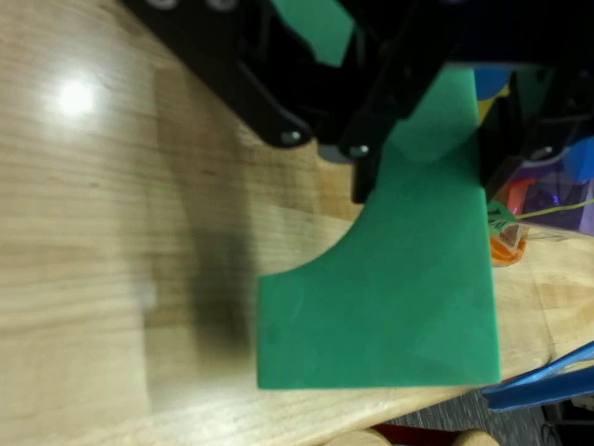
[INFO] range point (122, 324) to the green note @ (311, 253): no green note visible
